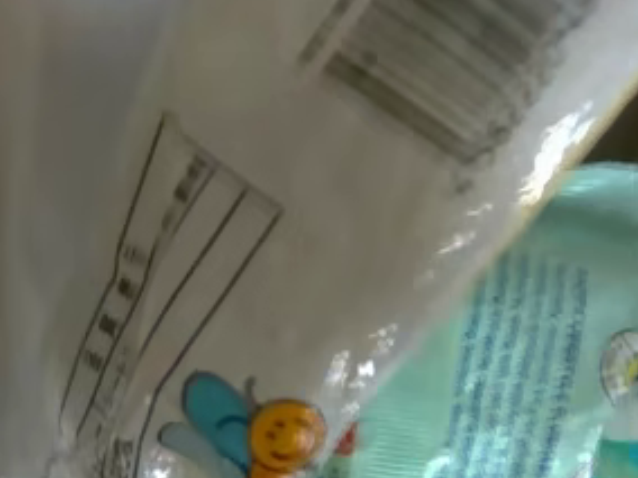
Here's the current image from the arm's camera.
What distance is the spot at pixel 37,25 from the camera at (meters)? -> The depth is 0.110 m.
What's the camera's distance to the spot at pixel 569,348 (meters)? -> Roughly 0.102 m.
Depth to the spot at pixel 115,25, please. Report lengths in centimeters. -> It's roughly 11.4 cm from the lens.
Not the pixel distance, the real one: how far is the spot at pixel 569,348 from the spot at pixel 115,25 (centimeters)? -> Looks like 8.3 cm.
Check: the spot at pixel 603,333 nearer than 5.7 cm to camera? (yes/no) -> no
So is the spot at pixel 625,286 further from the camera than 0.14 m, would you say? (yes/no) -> no
